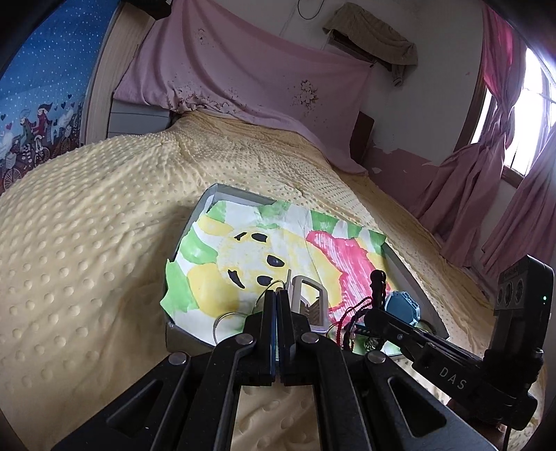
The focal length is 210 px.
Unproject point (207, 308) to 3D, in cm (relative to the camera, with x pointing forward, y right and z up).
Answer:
(16.2, -5.4, -5.4)

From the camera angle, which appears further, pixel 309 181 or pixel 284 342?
pixel 309 181

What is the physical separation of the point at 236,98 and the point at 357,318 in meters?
1.332

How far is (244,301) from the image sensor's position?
19.0cm

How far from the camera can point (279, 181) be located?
1.784 feet

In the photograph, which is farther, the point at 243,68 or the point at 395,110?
the point at 395,110

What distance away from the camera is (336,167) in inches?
51.84

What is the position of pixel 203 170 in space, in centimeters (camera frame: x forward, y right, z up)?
(39.5, -14.3, 14.3)

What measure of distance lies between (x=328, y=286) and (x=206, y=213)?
18.5 cm

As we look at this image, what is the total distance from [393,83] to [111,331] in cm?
217.3

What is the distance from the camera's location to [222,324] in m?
0.159

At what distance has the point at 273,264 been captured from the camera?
0.252 metres

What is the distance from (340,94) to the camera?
1340 mm

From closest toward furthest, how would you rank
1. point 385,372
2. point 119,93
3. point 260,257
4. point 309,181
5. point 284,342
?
point 385,372 → point 284,342 → point 260,257 → point 309,181 → point 119,93

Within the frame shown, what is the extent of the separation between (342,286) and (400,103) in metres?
1.790

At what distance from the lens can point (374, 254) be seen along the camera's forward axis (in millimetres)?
378

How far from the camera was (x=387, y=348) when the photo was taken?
0.641 feet

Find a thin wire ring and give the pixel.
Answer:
(226, 324)
